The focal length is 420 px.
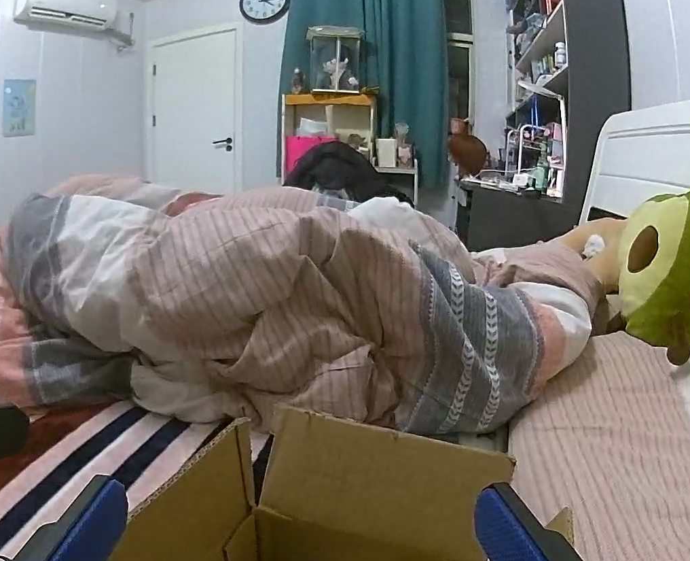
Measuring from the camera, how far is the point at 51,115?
7.475 feet

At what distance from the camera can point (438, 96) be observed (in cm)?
267.7

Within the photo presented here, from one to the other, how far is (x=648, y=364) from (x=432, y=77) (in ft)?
8.785

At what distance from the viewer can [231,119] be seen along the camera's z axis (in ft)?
10.303

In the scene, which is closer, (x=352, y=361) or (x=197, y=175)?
(x=352, y=361)

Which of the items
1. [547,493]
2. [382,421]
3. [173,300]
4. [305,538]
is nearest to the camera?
[305,538]

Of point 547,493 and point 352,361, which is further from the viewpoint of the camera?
point 352,361

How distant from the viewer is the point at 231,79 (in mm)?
3054

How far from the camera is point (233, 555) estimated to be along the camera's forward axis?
20.9cm

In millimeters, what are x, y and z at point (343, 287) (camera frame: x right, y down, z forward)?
(-1, 9, 497)

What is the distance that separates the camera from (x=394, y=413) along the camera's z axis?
0.502 m

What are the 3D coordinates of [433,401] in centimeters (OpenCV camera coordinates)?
(10.6, 13.8, 47.2)

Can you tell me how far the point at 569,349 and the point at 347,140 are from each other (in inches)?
102.89

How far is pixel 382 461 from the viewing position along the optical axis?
8.89 inches

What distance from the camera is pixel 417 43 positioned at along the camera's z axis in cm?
262.1

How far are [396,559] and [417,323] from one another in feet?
0.920

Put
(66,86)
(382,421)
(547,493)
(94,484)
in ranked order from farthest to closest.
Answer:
(66,86) → (382,421) → (547,493) → (94,484)

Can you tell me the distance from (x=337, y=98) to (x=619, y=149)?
2013 millimetres

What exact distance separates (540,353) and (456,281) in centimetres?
13.6

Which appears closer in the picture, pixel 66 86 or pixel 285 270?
pixel 285 270

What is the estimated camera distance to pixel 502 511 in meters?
0.087

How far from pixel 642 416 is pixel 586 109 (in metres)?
1.239

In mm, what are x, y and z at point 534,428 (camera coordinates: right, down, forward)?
(220, 155, 420)
